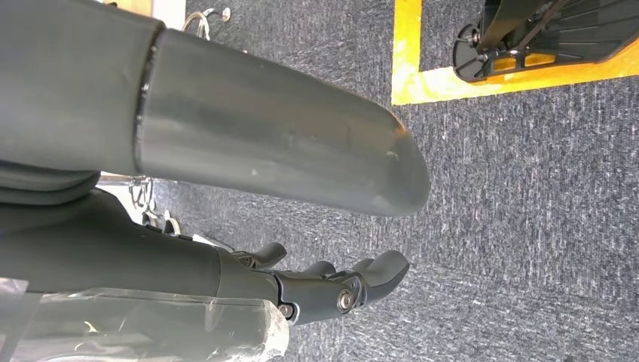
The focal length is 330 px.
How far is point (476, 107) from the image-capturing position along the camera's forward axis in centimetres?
59.3

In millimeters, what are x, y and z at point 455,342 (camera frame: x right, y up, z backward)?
(268, -307, -628)

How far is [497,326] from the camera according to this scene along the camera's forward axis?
1.882 ft

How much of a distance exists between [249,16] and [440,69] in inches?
29.12

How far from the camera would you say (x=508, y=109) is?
55.6cm

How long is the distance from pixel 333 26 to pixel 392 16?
175 millimetres

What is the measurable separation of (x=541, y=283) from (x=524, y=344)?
111 mm

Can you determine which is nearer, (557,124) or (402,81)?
(557,124)

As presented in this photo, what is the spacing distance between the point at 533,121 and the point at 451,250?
27.1 centimetres

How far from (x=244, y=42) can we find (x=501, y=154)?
90.5cm

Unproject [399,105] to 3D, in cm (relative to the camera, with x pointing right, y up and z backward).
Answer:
(17.7, 17.2, -70.4)

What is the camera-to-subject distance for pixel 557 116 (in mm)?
509

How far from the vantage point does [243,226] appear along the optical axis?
114.2 cm

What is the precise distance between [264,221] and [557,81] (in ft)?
2.705

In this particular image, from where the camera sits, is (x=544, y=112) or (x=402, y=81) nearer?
(x=544, y=112)

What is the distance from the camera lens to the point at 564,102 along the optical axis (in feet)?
1.648

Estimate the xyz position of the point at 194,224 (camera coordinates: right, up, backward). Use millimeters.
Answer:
(-539, -169, -1406)

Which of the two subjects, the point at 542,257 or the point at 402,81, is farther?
the point at 402,81

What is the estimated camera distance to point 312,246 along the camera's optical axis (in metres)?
0.902

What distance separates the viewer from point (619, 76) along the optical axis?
1.505ft

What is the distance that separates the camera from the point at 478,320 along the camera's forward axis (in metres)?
0.596
